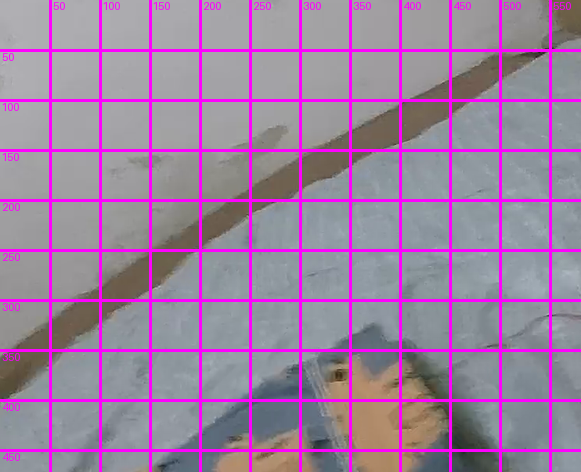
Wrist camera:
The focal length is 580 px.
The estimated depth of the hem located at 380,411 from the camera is one hundred eighty-two millimetres.
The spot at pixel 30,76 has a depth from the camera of one thousand five hundred thirty millimetres.
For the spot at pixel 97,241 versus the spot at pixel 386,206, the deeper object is the spot at pixel 97,241.
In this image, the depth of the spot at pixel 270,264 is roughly five hundred seven millimetres.
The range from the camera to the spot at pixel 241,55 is one thousand four hundred sixty-nine millimetres.
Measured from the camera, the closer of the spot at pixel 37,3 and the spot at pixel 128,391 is the spot at pixel 128,391.
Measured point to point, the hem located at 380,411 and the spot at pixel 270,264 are three hundred thirty millimetres apart.
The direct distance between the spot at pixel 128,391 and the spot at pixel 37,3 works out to one thousand four hundred fourteen millimetres.
